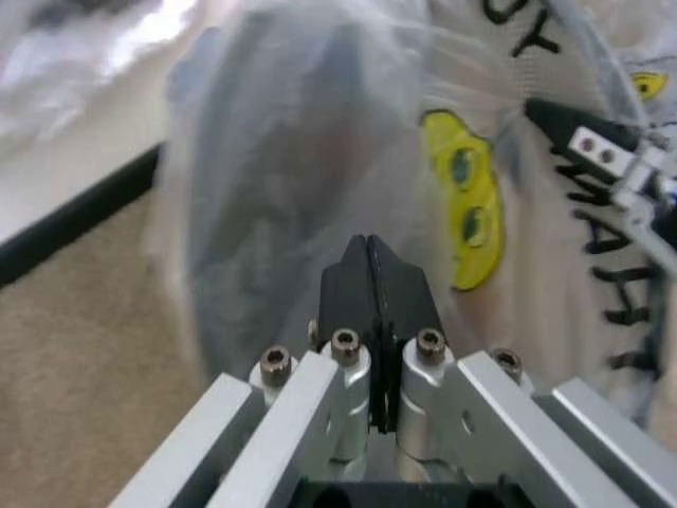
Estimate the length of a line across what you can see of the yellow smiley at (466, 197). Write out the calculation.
True size ≈ 3.2 cm
Endpoints: (447, 201), (498, 191)
Size in the image = √((498 - 447)² + (201 - 191)²) = 52 px
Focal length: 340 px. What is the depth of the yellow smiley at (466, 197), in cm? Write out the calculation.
Distance = focal length × true size / size in the image = 340 × 3.2 / 52 = 20.9 cm
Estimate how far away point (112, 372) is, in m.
0.43
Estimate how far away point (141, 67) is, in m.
0.36
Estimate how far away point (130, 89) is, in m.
0.39
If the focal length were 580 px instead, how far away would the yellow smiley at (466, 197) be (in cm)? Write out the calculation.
Distance = focal length × true size / size in the image = 580 × 3.2 / 52 = 35.7 cm
